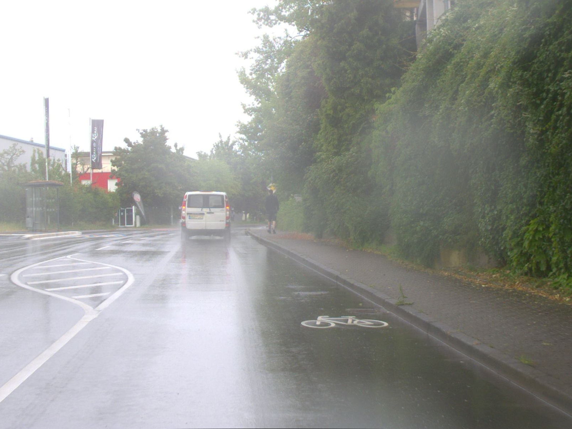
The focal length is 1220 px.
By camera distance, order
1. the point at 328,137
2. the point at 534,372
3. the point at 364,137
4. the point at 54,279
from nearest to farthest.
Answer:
1. the point at 534,372
2. the point at 54,279
3. the point at 364,137
4. the point at 328,137

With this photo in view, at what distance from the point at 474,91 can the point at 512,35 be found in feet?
3.75

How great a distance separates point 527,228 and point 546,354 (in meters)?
6.64

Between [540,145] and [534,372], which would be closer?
[534,372]

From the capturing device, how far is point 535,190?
54.5 ft

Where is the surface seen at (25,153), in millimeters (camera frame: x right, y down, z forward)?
(-14170, -3297, 66426)

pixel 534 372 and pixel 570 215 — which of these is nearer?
pixel 534 372

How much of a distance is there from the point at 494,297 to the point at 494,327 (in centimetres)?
339

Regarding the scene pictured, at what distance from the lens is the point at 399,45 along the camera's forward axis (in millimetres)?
32758

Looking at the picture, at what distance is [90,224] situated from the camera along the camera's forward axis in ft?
243

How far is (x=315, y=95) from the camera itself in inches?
1593

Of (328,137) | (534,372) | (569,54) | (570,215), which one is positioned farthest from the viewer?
(328,137)

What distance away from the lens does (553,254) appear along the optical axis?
16.4 m

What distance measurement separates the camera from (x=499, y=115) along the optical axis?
1707cm

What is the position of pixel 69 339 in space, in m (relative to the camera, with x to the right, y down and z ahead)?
(-2.23, 1.28, 12.62)

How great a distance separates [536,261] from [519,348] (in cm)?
648

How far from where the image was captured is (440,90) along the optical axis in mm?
20374

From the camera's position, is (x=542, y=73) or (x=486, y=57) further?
(x=486, y=57)

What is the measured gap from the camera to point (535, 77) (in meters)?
14.3

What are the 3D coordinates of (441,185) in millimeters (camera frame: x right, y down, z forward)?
(2940, -539, 23197)

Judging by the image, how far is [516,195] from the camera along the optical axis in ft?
57.5

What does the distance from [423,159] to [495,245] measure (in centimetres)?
646

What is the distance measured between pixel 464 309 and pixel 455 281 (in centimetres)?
419
